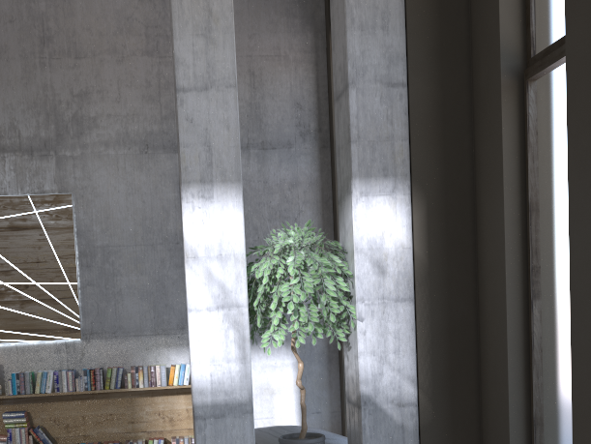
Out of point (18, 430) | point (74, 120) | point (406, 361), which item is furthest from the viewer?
point (74, 120)

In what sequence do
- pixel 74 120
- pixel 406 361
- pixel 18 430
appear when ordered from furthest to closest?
pixel 74 120
pixel 18 430
pixel 406 361

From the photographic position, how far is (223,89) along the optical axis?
19.0 feet

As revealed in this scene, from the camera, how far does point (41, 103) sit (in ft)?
29.4

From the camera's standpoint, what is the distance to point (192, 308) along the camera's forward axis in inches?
222

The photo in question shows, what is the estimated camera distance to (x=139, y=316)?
890 centimetres

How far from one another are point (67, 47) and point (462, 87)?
4691 millimetres

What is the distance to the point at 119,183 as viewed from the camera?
29.6 feet

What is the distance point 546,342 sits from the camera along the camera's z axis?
529 cm

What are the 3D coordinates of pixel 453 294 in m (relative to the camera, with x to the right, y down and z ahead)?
(1.09, 0.50, 5.89)

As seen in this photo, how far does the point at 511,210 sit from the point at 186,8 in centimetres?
247

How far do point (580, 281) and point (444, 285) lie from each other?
151 centimetres

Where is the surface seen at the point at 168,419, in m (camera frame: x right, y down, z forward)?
(-1.35, 2.09, 8.84)

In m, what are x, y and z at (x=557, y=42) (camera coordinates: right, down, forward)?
(1.49, -1.00, 5.14)

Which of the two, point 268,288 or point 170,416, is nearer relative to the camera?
point 268,288

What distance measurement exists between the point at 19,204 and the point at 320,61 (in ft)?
11.5

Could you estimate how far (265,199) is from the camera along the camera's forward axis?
921 cm

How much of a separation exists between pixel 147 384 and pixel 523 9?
5117 millimetres

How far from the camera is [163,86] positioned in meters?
9.16

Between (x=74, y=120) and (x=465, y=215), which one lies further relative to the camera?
(x=74, y=120)

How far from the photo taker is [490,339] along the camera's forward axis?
5667 millimetres

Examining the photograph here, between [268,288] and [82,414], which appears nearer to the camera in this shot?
[268,288]

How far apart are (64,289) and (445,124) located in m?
4.63
